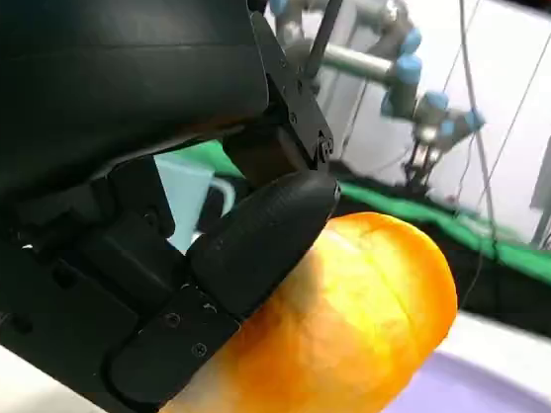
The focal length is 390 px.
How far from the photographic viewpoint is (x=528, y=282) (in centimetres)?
74.1

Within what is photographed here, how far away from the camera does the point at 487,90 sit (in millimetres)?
1870

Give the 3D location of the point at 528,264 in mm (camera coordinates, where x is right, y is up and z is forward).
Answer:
(489, -112, 743)

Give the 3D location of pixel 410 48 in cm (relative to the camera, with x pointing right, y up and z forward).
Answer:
(50.2, 59.2, 146.8)

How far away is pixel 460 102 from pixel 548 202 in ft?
2.517

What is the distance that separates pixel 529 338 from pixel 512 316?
25.9 cm

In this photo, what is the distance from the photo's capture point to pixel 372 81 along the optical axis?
1.170 metres

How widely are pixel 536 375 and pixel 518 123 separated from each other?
1.813m

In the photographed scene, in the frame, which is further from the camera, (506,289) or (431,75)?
(431,75)

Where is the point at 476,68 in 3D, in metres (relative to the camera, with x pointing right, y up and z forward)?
(0.955, 0.659, 1.862)

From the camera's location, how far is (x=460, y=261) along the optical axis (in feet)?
2.403

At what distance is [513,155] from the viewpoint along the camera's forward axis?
1.882 m

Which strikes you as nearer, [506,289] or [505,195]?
[506,289]

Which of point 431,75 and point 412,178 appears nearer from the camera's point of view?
point 412,178

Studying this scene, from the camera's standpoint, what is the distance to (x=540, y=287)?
74.0 cm

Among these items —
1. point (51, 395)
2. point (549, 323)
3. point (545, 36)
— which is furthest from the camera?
point (545, 36)

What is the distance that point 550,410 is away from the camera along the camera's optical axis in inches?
10.00

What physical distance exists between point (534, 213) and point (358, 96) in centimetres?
103.6

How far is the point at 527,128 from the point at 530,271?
4.675 ft

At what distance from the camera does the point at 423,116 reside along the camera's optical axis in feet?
3.750

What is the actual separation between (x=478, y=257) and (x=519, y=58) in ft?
5.100

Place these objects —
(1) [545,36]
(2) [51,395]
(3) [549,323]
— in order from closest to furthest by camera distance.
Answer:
(2) [51,395], (3) [549,323], (1) [545,36]

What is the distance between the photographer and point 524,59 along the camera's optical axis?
72.22 inches
